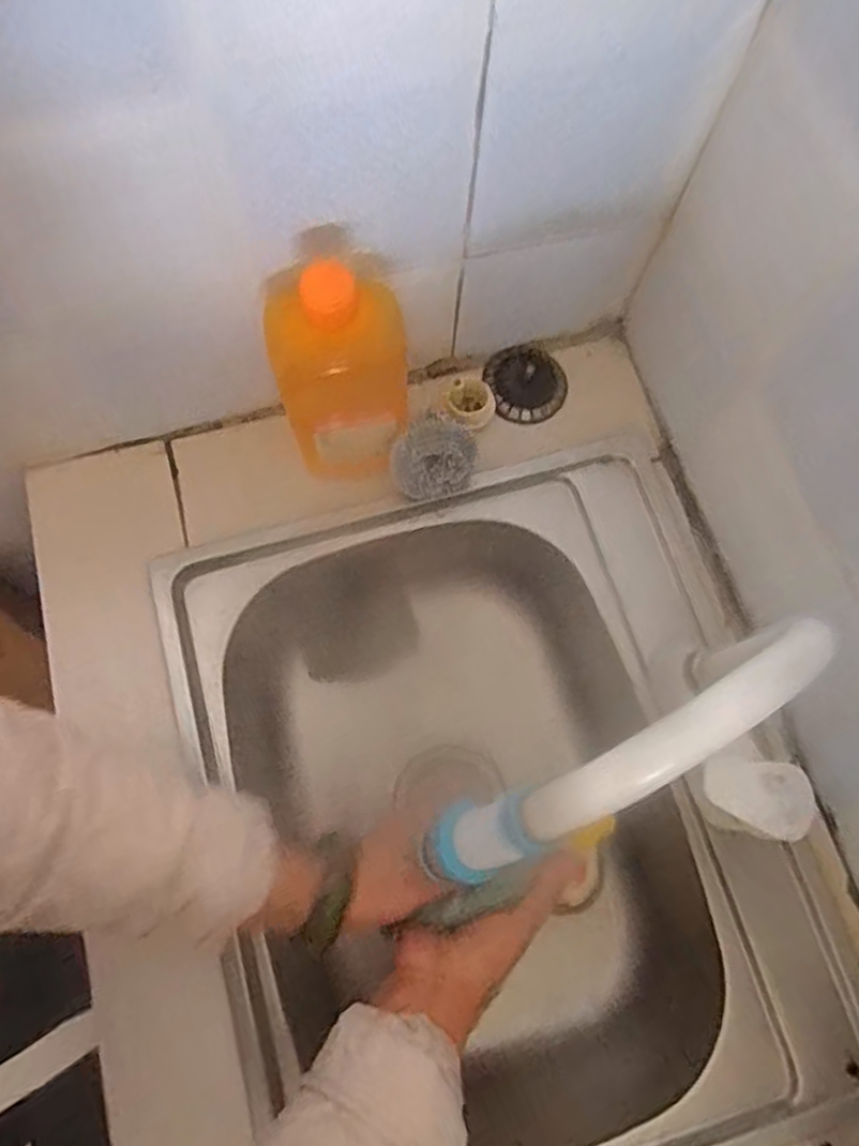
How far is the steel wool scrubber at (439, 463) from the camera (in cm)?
55.4
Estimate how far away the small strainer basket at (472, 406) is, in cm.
58.6
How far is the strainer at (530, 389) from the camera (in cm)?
60.7
